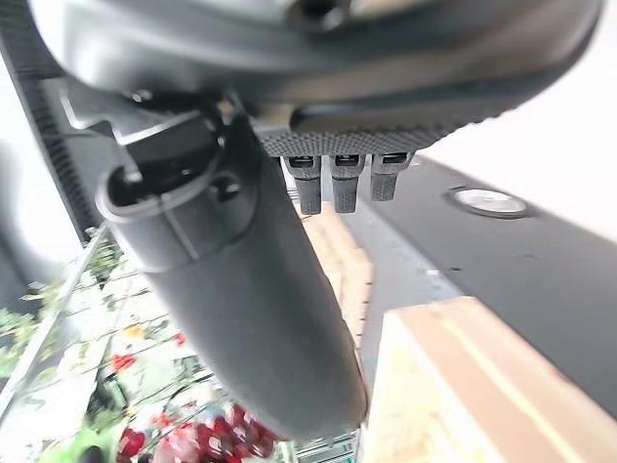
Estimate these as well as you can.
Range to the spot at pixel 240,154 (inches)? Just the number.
2.2
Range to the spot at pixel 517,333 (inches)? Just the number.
14.4
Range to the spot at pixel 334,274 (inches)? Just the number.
27.3
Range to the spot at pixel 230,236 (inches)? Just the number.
2.2
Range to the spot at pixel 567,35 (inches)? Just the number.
1.7
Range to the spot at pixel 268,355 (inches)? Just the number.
2.8
